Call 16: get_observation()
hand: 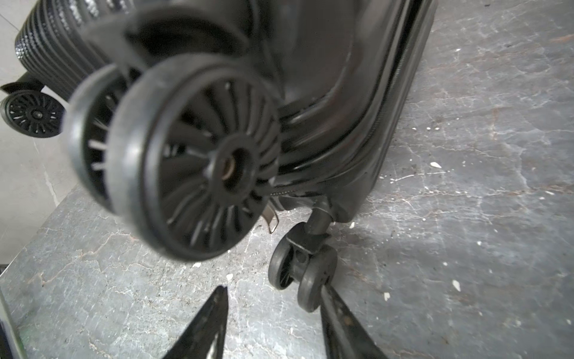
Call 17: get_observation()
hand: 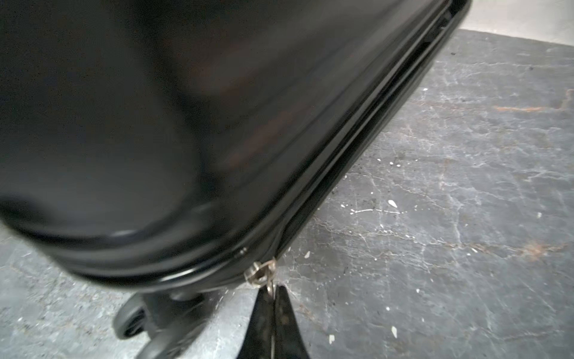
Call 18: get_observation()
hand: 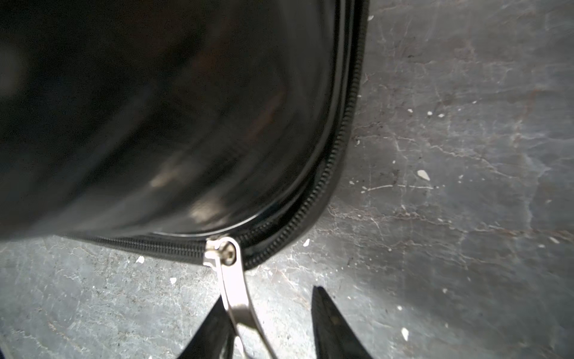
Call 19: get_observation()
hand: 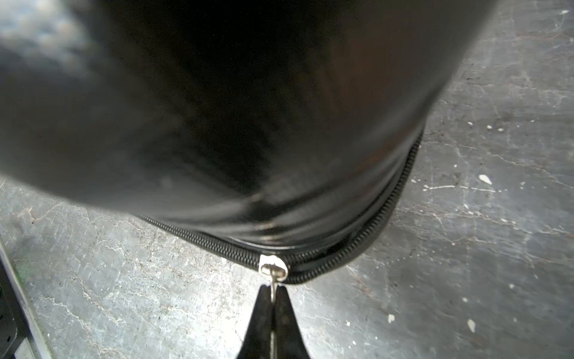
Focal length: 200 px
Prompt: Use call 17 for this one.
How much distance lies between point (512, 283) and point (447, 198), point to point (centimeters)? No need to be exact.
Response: Just about 8 cm.

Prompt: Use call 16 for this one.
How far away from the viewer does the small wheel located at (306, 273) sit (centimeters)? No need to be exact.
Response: The camera is 15 cm from the small wheel located at (306, 273).

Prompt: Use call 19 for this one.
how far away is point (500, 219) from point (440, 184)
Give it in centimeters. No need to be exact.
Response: It's about 4 cm.

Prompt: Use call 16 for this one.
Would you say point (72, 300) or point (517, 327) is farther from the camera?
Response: Point (72, 300), it's more distant.

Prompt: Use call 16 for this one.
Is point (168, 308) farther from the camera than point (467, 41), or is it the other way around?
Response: I'd go with point (467, 41).

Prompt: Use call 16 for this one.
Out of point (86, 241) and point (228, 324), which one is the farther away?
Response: Point (86, 241), it's more distant.

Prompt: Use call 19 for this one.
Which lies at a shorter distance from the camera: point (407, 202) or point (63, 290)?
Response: Point (407, 202) sits closer.

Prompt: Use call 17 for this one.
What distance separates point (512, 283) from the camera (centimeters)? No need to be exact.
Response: Around 17 cm.

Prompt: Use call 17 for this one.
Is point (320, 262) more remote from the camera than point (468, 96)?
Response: No

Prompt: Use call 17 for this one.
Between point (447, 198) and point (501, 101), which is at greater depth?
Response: The farther one is point (501, 101).

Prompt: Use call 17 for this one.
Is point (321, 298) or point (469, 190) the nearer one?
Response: I'd say point (321, 298).

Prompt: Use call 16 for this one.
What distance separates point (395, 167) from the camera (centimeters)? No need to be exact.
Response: Depth: 22 cm.

